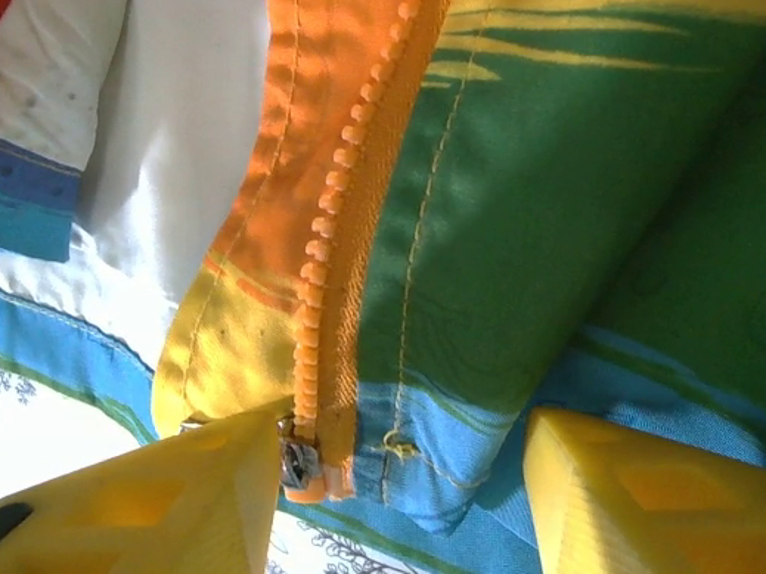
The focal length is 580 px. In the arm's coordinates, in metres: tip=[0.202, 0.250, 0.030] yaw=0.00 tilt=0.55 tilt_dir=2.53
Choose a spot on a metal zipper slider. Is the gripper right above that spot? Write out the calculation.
Metal zipper slider: at (300, 461)
Where the gripper would land: (402, 438)
Error right in the image ≈ -0.014 m
Error up in the image ≈ -0.003 m
Image right, in the arm's axes = (cos(yaw), sin(yaw)) = (cos(0.00), sin(0.00)) = (1.000, 0.000)
Image up, in the arm's axes = (-sin(yaw), cos(yaw)) = (0.000, 1.000)
Move = error right · image right + error up · image up = -0.014 · (1.000, 0.000) + (-0.003) · (0.000, 1.000) = (-0.014, -0.003) m
New position = tip + move = (0.202, 0.250) + (-0.014, -0.003) = (0.188, 0.247) m
Distance to move = √((-0.014)² + (-0.003)²) = 0.014 m
Lined up (within 0.02 m)? 0.014 < 0.02, so yes
